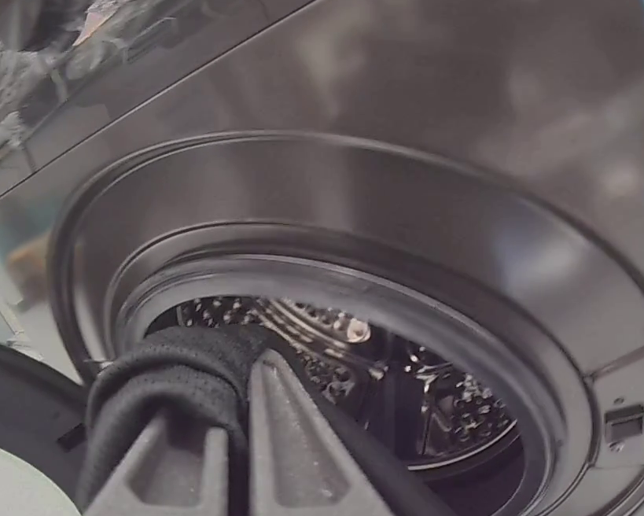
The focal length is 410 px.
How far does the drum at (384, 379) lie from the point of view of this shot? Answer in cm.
61.5
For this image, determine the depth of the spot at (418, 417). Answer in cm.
56.3
